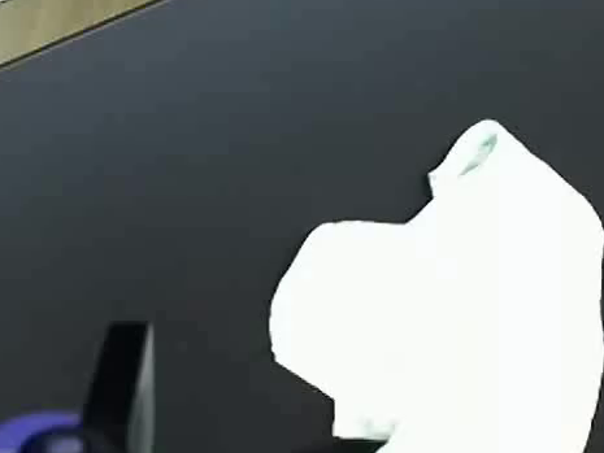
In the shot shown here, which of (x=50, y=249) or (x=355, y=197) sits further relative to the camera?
(x=355, y=197)

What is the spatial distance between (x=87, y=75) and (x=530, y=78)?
0.220 m

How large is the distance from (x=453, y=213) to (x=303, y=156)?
0.266 ft

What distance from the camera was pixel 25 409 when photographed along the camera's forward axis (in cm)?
45.5

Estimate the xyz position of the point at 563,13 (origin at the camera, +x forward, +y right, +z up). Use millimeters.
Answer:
(487, 129, 105)

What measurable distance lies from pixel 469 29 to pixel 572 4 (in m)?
0.055

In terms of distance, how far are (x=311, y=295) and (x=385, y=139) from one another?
0.085 meters

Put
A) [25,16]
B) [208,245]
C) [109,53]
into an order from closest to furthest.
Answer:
1. [109,53]
2. [208,245]
3. [25,16]

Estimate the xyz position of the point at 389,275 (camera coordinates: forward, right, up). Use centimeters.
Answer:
(47.3, 4.2, -2.5)

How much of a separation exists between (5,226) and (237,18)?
0.473ft

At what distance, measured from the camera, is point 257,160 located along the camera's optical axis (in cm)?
46.0

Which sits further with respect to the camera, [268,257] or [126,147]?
[268,257]

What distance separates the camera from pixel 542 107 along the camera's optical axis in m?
0.495

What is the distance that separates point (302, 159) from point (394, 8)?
8.4 cm

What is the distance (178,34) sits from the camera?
437mm

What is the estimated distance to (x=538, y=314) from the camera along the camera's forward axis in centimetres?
50.0

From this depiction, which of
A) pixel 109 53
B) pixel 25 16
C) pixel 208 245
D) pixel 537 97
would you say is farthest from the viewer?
pixel 25 16

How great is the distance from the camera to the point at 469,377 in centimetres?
49.3

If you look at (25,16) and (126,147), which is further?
(25,16)

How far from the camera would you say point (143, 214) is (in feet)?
1.477

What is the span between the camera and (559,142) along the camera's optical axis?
502 mm

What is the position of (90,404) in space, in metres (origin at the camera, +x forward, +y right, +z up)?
(0.128, -0.029, -0.024)

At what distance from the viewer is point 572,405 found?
530mm
